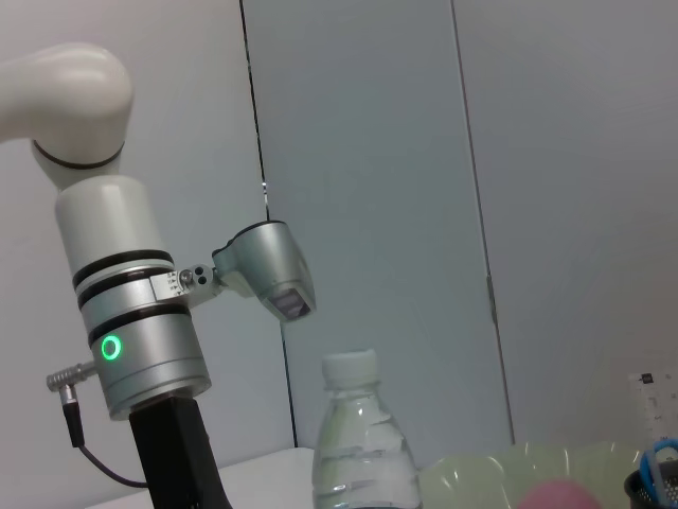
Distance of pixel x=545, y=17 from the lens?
Approximately 22.3 inches.
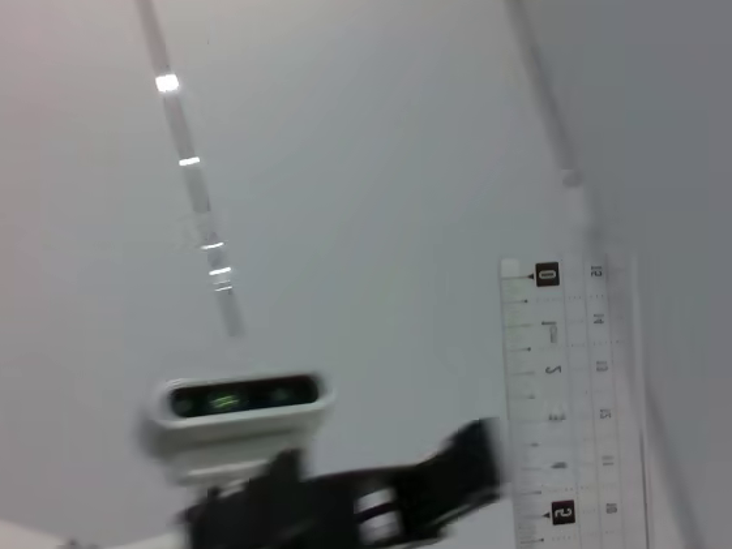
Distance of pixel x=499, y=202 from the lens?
Approximately 34.0 inches.
